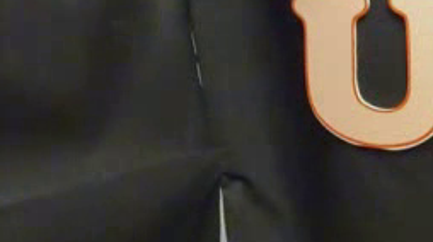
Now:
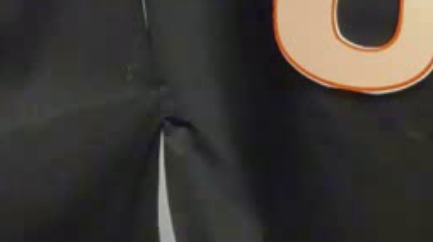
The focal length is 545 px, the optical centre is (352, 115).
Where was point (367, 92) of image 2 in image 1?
[387, 149]
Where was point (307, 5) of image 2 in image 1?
[332, 74]
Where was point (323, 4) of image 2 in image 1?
[344, 72]
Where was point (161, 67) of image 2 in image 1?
[217, 128]
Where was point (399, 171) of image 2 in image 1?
[421, 217]
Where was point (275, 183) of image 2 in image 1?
[322, 228]
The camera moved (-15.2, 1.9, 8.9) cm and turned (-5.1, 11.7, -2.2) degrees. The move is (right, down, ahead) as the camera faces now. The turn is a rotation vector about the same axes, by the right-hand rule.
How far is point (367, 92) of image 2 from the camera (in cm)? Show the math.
Same point in image 1: (387, 149)
Lens distortion: too large to triangulate
Depth ~ 83.9 cm
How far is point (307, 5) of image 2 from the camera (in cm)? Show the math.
Same point in image 1: (332, 74)
Lens distortion: too large to triangulate
Depth ~ 83.7 cm
